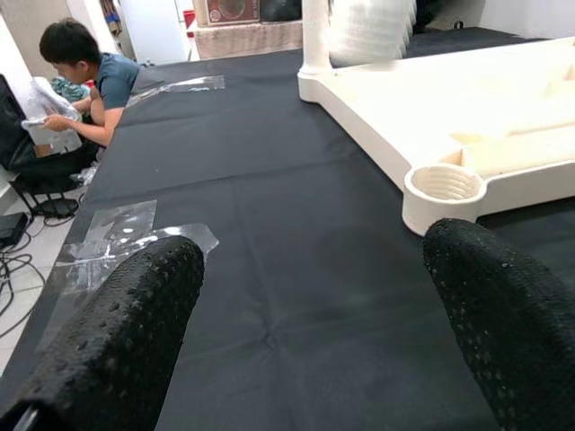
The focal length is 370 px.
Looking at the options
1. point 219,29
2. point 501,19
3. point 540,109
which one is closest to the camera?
point 540,109

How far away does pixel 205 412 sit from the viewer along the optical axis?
16.7 cm

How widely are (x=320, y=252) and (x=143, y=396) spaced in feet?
0.635

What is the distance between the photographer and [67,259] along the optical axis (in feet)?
0.878

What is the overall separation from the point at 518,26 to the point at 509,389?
1.028 m

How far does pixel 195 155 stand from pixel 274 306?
0.236m

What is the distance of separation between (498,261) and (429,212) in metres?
0.177

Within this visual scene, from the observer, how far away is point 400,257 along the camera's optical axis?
24.3 centimetres

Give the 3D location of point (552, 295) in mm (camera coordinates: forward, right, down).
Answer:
(64, 46, 15)

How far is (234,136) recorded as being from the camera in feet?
1.411

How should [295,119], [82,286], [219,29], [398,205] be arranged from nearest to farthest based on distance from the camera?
[82,286], [398,205], [295,119], [219,29]

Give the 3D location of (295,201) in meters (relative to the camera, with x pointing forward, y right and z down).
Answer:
(0.309, 0.002, -0.010)

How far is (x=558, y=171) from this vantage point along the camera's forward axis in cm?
25.2

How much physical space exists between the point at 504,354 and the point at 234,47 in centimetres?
132.1

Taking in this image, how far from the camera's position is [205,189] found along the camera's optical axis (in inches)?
13.24

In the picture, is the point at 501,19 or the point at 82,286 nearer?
the point at 82,286

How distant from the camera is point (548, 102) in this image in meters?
0.386

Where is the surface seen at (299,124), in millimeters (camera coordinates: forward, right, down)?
(446, 9, -109)

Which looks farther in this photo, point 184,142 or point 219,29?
point 219,29

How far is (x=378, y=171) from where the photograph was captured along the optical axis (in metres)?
0.341

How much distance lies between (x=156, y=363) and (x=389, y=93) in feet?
1.541

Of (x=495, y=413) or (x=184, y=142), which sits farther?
(x=184, y=142)

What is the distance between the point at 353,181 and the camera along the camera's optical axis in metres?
0.328
